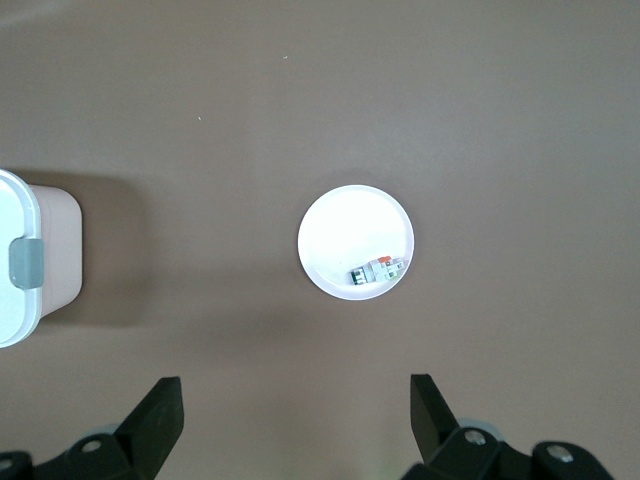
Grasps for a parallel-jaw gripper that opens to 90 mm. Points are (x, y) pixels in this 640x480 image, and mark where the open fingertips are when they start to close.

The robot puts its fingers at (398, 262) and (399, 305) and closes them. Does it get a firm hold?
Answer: No

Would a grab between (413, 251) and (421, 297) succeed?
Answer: No

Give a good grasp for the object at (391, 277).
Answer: [[364, 253], [367, 303]]

